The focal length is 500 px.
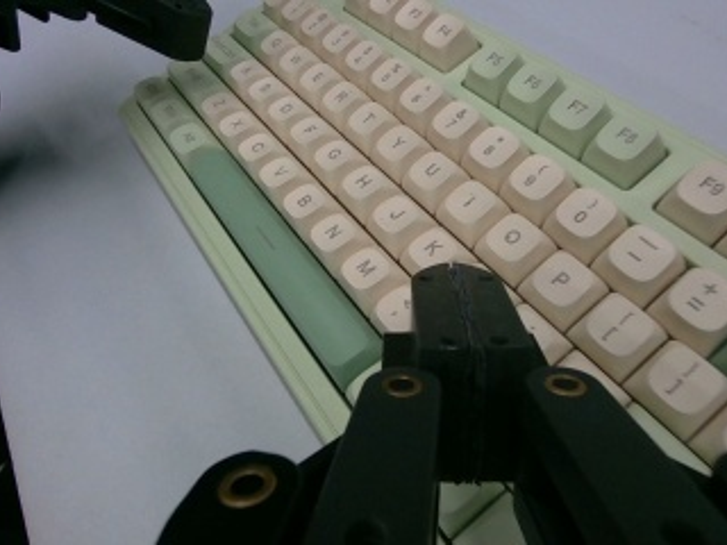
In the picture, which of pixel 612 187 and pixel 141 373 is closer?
pixel 612 187

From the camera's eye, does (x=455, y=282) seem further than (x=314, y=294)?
No

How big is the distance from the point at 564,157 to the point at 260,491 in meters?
0.14

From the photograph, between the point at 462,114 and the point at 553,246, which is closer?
the point at 553,246

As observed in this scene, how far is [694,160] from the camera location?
0.449 ft

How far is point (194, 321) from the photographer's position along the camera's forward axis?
0.643 ft

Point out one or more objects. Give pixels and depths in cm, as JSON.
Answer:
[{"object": "keyboard", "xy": [382, 126], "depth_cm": 18.0}]

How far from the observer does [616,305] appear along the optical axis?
12.1 centimetres

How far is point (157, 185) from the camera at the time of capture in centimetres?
24.5

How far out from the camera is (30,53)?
13.94 inches

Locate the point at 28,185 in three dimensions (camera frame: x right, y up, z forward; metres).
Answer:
(-0.173, 0.046, 0.272)

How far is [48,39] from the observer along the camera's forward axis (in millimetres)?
359

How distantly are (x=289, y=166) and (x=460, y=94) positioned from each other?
0.225 ft

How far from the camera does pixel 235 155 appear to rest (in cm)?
20.1

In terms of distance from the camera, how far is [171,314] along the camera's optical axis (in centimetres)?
20.1

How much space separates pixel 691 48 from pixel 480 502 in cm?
21.1

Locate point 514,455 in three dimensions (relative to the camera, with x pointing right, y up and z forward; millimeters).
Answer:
(23, -27, 72)
